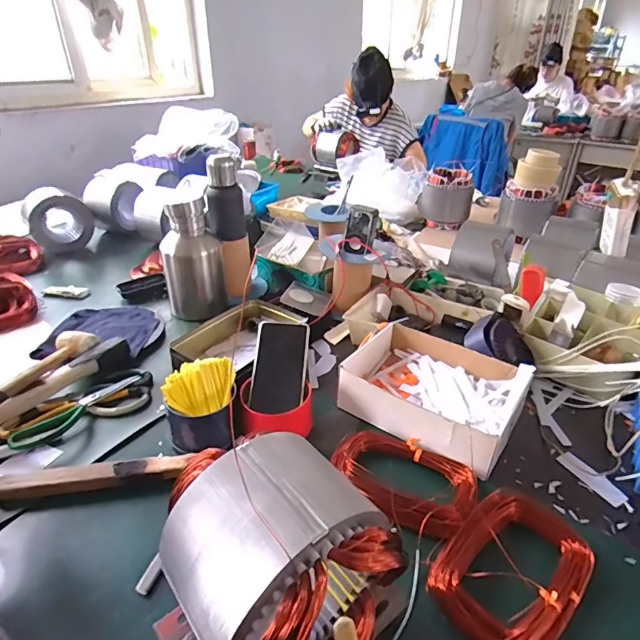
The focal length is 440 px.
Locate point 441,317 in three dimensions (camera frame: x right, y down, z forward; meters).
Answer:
(0.252, -0.005, 0.911)

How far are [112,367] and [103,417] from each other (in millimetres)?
107

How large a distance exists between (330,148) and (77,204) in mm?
1117

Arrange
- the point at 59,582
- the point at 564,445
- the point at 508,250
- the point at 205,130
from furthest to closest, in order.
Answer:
1. the point at 205,130
2. the point at 508,250
3. the point at 564,445
4. the point at 59,582

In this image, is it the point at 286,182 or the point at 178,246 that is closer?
the point at 178,246

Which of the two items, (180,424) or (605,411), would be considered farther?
(605,411)

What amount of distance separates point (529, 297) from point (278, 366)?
1.528ft

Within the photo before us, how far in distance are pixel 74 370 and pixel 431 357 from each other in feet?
1.954

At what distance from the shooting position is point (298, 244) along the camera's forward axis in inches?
41.29

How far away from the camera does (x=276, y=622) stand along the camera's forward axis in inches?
10.35

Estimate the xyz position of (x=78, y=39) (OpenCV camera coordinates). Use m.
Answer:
(-1.084, -1.258, 1.961)

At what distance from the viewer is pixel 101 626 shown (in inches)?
16.74

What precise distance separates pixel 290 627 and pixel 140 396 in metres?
0.516

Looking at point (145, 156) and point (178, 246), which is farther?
point (145, 156)

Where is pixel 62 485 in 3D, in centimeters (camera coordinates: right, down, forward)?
(-32.2, 20.6, 54.6)

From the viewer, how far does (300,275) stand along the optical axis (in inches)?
39.29

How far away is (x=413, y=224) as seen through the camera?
150.4cm

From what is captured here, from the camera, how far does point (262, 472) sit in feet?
1.095

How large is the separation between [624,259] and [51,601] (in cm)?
107.4

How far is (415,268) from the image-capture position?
41.46 inches

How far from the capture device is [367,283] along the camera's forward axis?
37.43 inches

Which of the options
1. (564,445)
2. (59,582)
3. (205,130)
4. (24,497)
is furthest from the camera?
(205,130)

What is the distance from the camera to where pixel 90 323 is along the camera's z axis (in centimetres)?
88.2
